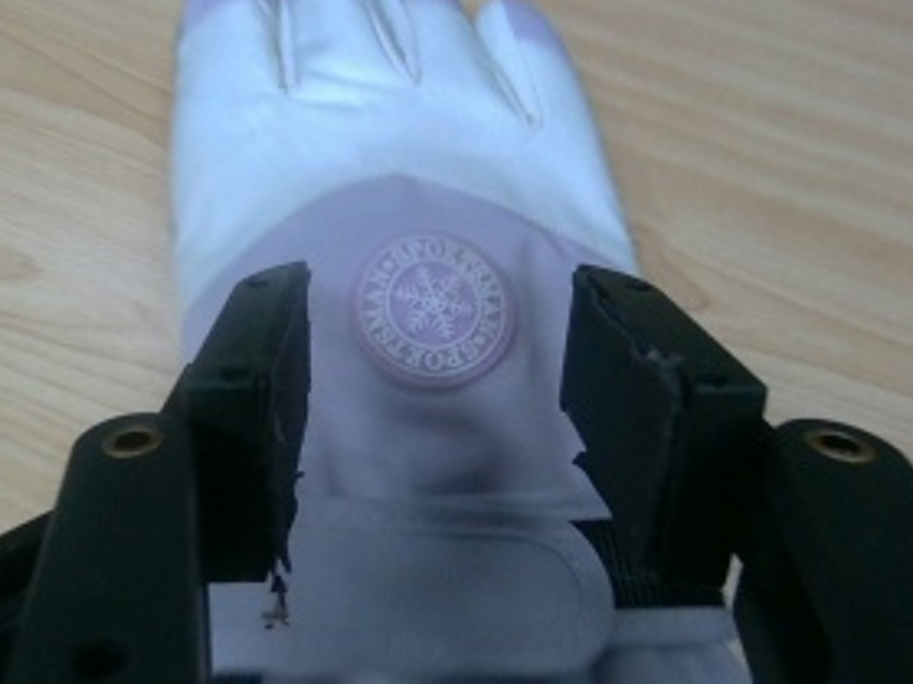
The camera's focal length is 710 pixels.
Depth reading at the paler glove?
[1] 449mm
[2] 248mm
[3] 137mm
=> 3
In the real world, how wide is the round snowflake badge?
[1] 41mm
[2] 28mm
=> 2
